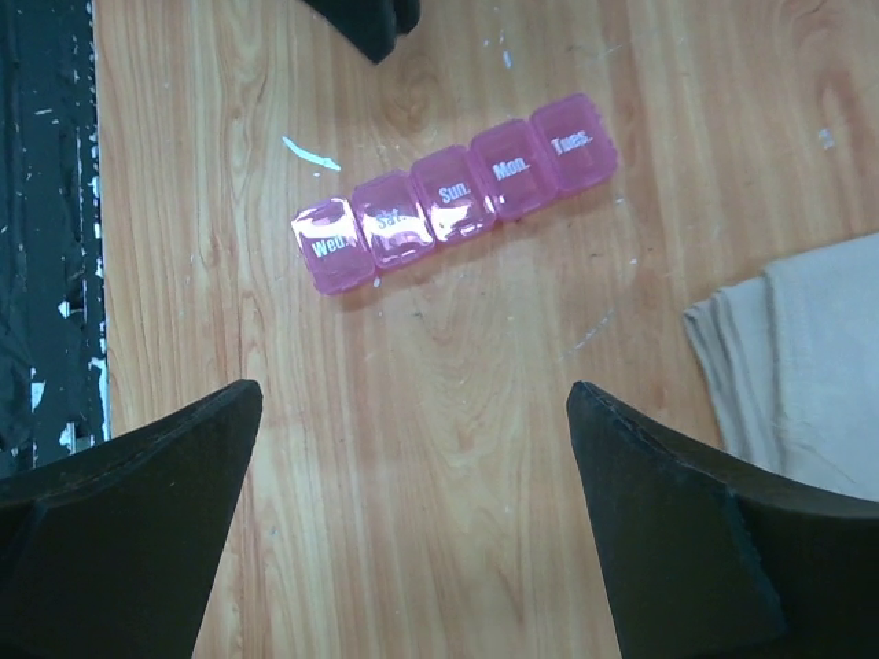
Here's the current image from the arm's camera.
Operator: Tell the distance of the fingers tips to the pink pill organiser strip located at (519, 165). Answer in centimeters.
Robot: 13.2
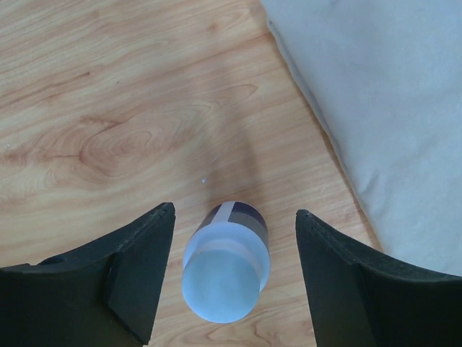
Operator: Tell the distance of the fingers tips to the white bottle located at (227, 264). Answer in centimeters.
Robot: 2.9
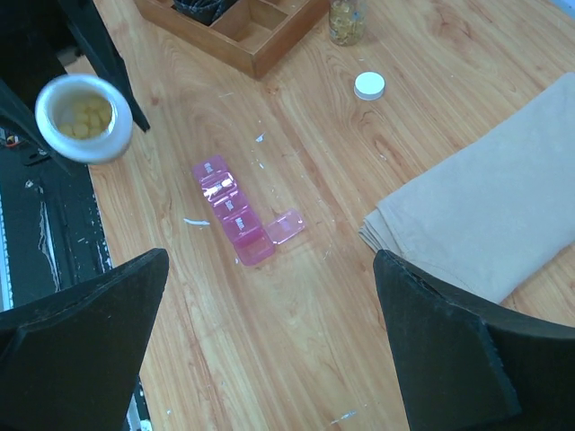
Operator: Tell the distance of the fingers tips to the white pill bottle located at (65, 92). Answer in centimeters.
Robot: 15.3
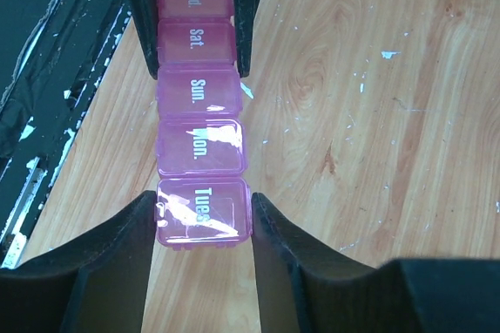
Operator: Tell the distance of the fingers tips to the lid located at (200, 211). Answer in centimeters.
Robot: 1.0
